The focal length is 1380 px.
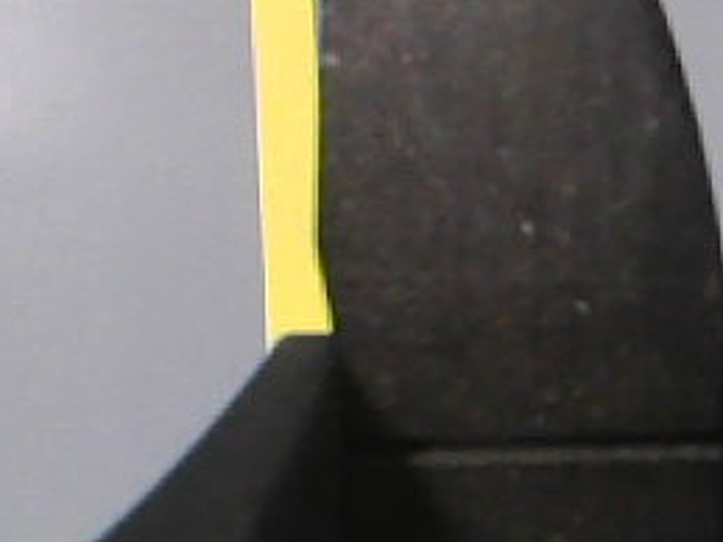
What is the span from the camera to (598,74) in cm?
11.2

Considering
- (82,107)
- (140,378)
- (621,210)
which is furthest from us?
(82,107)

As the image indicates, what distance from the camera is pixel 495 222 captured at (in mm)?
114

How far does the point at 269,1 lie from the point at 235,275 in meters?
0.27

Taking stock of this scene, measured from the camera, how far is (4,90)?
1225 millimetres

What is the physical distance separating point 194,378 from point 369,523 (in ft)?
3.35

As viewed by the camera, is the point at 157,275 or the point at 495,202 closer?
the point at 495,202

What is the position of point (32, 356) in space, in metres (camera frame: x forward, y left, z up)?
(1.135, 0.253, -0.062)

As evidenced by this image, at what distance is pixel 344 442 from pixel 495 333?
15 millimetres

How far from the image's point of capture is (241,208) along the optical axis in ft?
3.88

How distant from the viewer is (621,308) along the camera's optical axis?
0.367 feet

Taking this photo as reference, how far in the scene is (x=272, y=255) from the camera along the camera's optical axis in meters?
1.17

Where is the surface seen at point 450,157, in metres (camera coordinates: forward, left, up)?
(0.114, -0.007, 0.009)

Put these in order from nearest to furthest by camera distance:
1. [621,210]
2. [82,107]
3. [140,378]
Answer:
[621,210] → [140,378] → [82,107]

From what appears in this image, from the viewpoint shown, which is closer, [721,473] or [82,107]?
[721,473]

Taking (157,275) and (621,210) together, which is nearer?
(621,210)

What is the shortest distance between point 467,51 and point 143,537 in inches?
1.89

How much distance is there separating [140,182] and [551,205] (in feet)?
3.60

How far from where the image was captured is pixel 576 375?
0.371ft

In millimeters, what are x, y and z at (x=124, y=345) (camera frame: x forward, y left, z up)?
(1138, 184, -55)

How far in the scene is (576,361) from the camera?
0.11 m

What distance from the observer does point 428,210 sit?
0.11 meters

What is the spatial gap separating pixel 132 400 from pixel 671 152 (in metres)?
1.04
